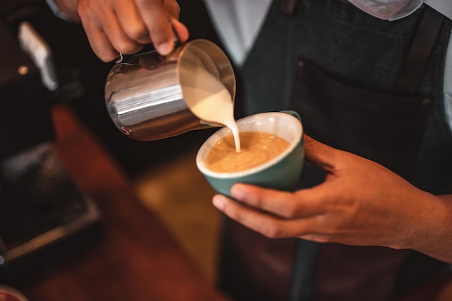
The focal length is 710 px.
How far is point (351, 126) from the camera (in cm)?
75.9
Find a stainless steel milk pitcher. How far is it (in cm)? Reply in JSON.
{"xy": [161, 89], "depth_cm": 58.7}
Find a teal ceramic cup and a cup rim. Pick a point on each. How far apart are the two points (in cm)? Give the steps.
Teal ceramic cup: at (270, 169), depth ≈ 54.9 cm
Cup rim: at (255, 168), depth ≈ 55.0 cm
Difference across the image ≈ 1.2 cm
Depth difference = 55.0 - 54.9 = 0.1 cm
Distance = √(difference across the image² + depth difference²) = √(1.2² + 0.1²) = 1.2 cm
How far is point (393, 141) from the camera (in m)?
0.746
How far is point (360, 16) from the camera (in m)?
0.707
